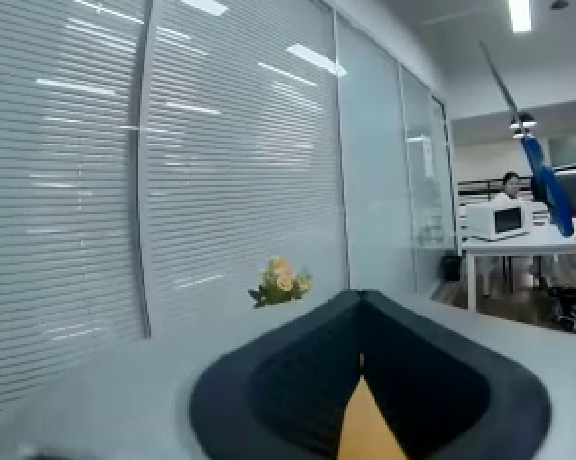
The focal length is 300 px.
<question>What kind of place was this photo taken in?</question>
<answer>It looks like an indoor office or lab-style room with glass partitions and bright ceiling lights.</answer>
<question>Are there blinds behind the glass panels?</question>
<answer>Yes, there are horizontal blinds behind the glass panels.</answer>
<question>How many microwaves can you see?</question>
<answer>There is one microwave.</answer>
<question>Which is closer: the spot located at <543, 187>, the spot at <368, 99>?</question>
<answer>The spot located at <543, 187></answer>
